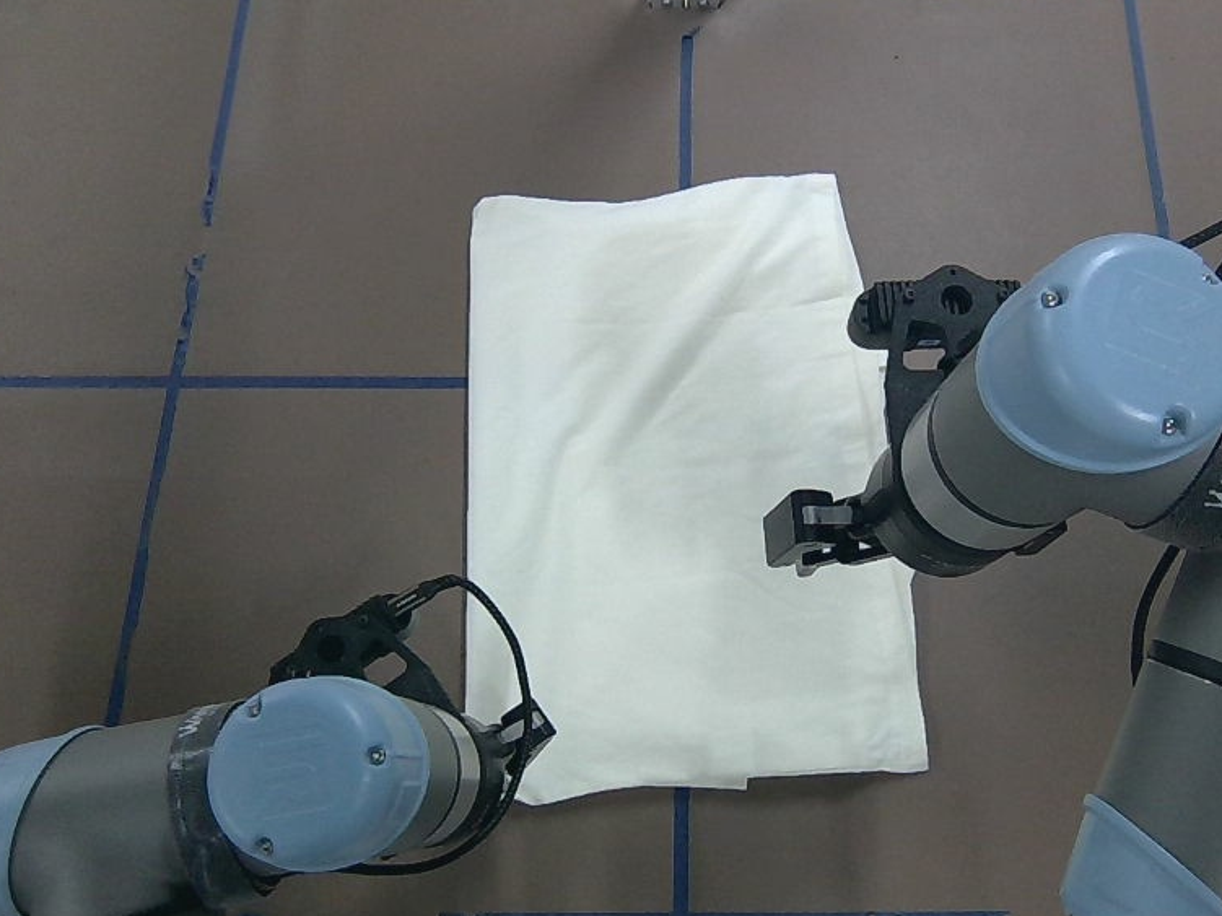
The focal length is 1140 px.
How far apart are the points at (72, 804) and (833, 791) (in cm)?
47.9
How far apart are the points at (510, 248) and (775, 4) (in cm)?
34.9
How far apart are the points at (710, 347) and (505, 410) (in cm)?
16.9
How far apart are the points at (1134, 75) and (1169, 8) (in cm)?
8.2
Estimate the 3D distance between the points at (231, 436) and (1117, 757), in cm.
71.6
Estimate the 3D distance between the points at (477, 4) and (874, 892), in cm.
82.9
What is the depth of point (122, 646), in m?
0.82
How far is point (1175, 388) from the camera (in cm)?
35.2
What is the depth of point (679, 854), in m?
0.77
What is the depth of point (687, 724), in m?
0.78
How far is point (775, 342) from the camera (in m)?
0.91
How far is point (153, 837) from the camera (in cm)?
46.3
